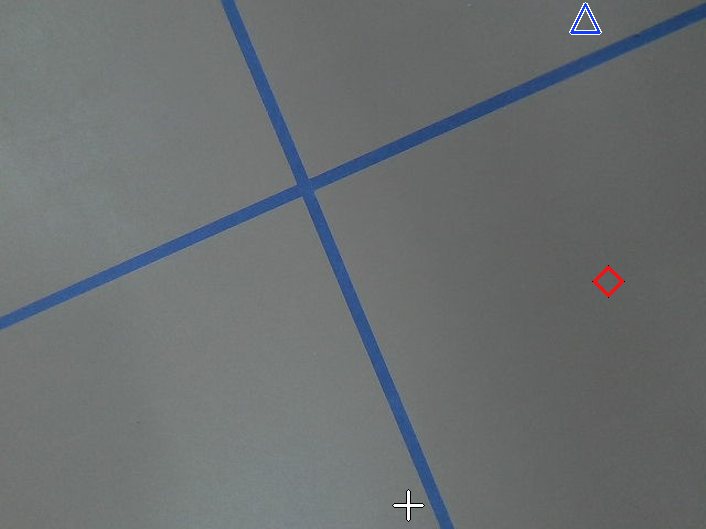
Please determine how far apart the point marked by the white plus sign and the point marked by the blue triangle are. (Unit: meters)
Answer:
0.396
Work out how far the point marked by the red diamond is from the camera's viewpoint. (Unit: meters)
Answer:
0.383
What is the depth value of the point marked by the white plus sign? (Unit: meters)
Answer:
0.409
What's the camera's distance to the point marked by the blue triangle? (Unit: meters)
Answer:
0.376
